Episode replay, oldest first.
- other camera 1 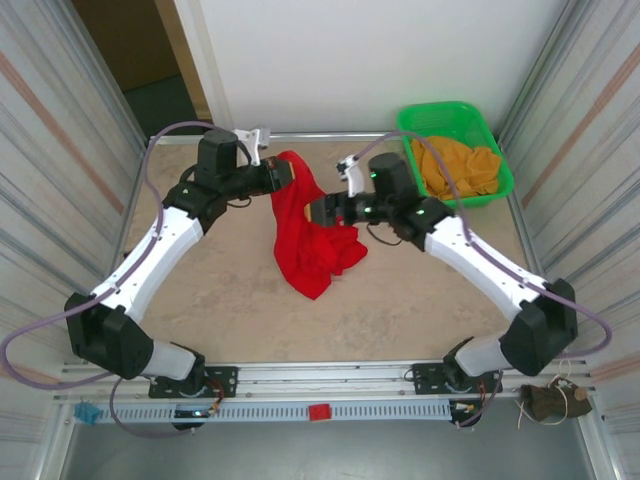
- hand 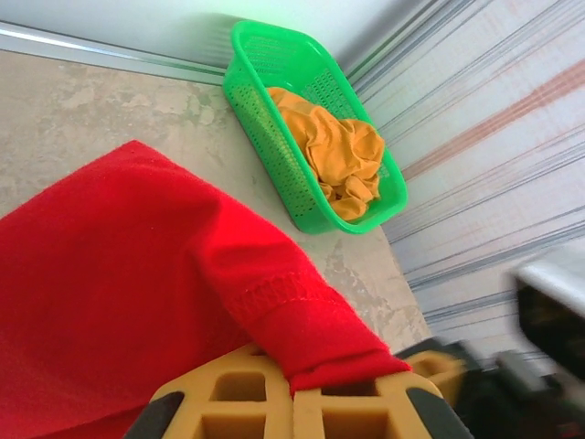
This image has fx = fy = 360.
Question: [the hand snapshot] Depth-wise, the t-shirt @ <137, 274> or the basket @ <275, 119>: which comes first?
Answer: t-shirt

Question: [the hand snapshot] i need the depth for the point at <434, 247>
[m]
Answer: 0.748

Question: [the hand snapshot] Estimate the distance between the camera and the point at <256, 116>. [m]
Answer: 0.545

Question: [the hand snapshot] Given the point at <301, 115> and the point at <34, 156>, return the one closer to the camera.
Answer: point at <34, 156>

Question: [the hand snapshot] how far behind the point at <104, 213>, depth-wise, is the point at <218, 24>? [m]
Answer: 0.503

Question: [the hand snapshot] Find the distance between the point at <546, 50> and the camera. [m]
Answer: 0.584

